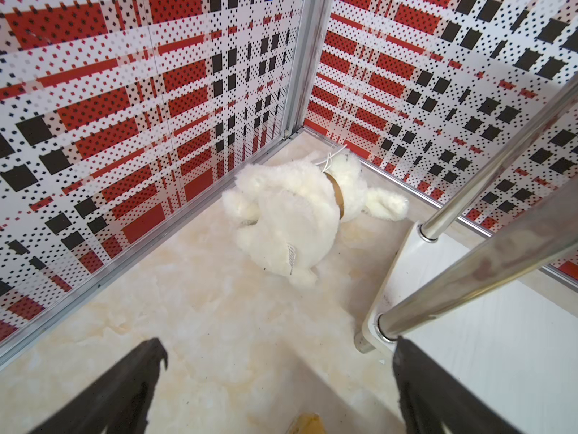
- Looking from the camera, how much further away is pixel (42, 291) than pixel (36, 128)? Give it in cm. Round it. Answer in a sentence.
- With pixel (36, 128) set to zero depth, pixel (42, 291) sits at 8 centimeters.
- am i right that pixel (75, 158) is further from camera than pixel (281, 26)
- no
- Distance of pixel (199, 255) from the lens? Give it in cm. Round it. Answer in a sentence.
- In this image, the depth of pixel (199, 255) is roughly 34 centimeters.
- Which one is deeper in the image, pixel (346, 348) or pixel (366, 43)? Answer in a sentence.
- Of pixel (366, 43) and pixel (346, 348), the more remote from the camera is pixel (366, 43).
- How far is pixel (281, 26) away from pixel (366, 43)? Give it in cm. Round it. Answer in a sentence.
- Going straight from pixel (281, 26) to pixel (366, 43) covers 16 centimeters.
